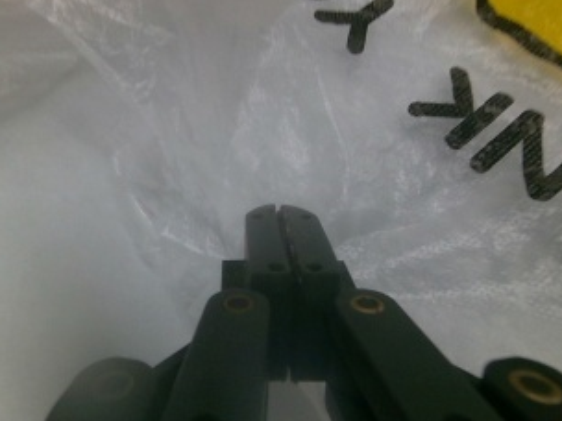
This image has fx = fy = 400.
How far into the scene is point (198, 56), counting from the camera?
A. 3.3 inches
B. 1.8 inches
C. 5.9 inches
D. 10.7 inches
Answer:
C
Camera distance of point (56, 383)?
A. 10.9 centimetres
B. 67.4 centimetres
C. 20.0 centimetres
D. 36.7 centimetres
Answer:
A
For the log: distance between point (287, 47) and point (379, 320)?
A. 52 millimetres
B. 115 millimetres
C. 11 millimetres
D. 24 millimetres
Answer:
B
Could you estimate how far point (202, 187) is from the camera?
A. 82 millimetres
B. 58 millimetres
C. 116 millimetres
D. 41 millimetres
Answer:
C
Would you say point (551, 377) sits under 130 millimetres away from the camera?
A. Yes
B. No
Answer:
A
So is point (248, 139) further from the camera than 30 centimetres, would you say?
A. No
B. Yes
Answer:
A
